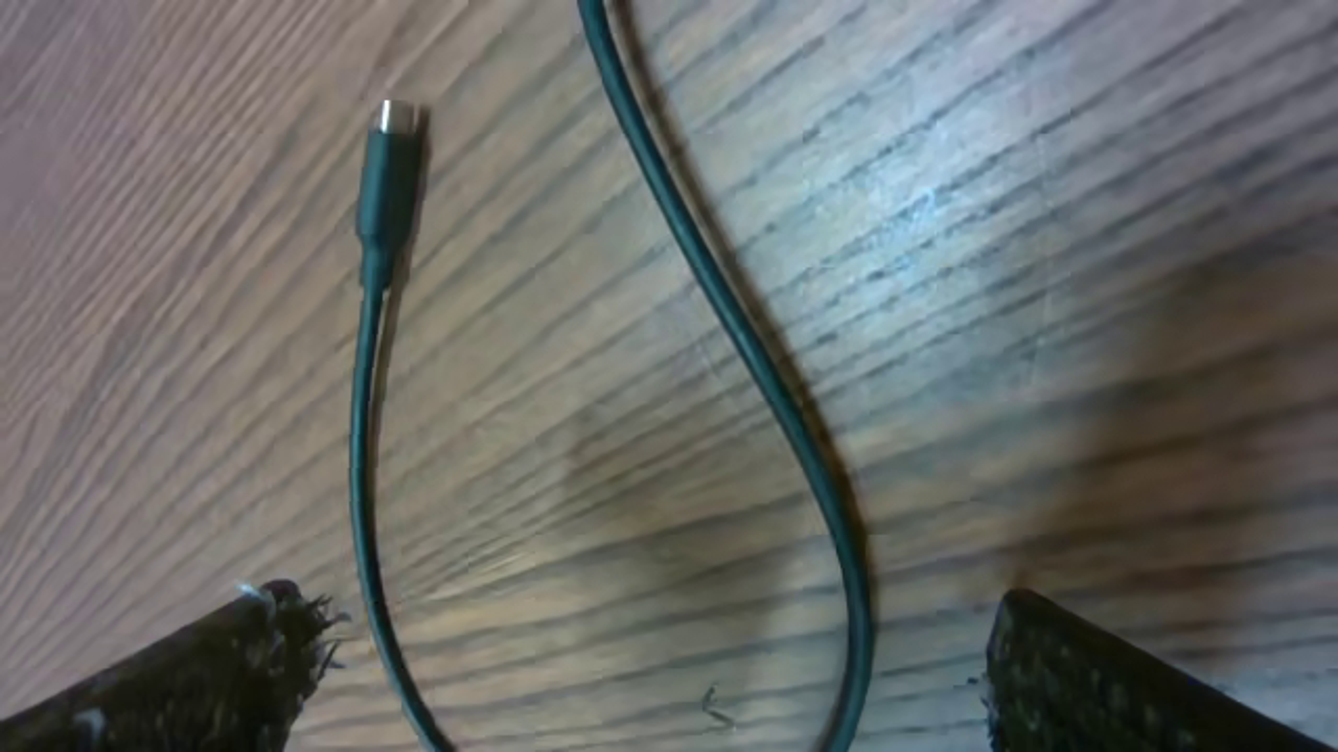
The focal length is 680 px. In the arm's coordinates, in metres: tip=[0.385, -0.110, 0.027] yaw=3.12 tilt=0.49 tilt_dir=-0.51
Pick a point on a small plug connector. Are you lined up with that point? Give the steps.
Small plug connector: at (391, 166)
Spot straight below the gripper: (746, 524)
Offset right in the image: about -0.079 m
Offset up in the image: about 0.066 m
Image right, in the arm's axes = (cos(yaw), sin(yaw)) = (cos(3.12), sin(3.12)) = (-1.000, 0.022)
Image up, in the arm's axes = (-sin(yaw), cos(yaw)) = (-0.022, -1.000)
Move = offset right * image right + offset up * image up = -0.079 * (-1.000, 0.022) + 0.066 * (-0.022, -1.000) = (0.078, -0.068) m
Target = tip + move = (0.385, -0.110) + (0.078, -0.068) = (0.463, -0.178) m
Length of the move = sqrt(0.078^2 + (-0.068)^2) = 0.103 m
Lined up (within 0.02 m)? 0.103 >= 0.02, so no
